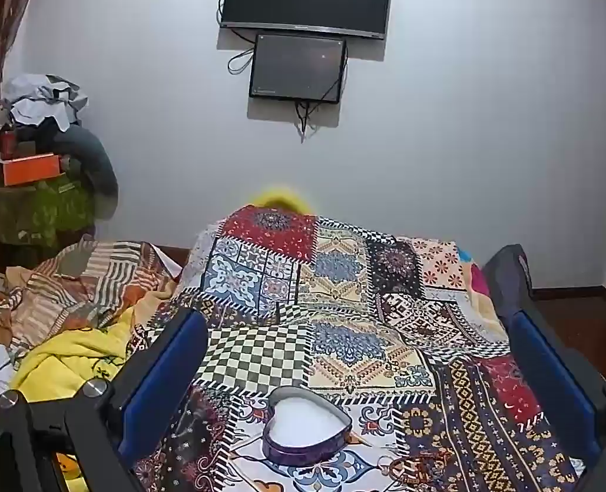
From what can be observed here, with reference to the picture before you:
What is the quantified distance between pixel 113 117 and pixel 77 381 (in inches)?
59.66

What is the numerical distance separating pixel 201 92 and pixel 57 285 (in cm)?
108.0

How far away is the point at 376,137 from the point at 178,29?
1.094 metres

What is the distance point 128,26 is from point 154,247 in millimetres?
1179

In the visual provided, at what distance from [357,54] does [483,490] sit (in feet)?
5.253

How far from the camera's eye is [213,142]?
1.610 m

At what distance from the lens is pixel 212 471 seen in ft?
1.062

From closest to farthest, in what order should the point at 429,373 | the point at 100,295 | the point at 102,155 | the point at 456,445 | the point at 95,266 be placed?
the point at 456,445
the point at 429,373
the point at 100,295
the point at 95,266
the point at 102,155

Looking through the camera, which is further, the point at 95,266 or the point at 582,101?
the point at 582,101

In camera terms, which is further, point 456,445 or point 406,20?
point 406,20

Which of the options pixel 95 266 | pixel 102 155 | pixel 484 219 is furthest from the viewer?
pixel 484 219

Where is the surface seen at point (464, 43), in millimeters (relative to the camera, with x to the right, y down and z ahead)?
(734, -944, 1367)

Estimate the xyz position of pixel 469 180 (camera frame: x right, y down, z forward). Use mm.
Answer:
(808, -314, 1612)

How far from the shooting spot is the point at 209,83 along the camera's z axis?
151.1cm

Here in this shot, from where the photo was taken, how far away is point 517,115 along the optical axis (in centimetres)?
147.1

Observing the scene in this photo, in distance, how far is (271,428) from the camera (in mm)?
373

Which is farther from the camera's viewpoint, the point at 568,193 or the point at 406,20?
the point at 568,193

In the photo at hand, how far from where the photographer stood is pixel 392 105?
59.30 inches

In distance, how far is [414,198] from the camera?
166.5cm

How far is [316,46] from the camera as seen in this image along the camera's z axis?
1.367 meters

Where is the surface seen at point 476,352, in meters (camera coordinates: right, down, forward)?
(0.311, 0.205, 0.591)

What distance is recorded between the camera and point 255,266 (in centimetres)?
84.2

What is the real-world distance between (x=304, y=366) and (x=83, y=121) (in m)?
1.794
